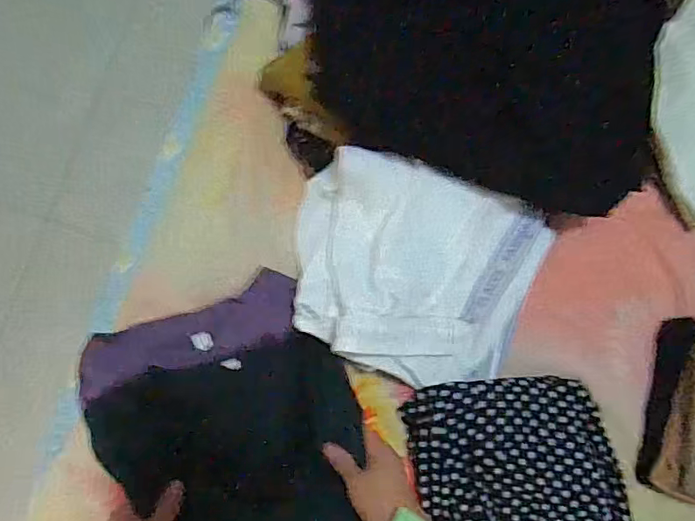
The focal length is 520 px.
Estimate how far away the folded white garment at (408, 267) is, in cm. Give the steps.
Endpoints: (296, 221), (519, 313)
True size ≈ 27.2 cm
Apparent size = sqrt((519 - 296)^2 + (313 - 221)^2) = 241 px
Distance from the camera = focal length * true size / apparent size = 520 * 27.2 / 241 = 58.7 cm
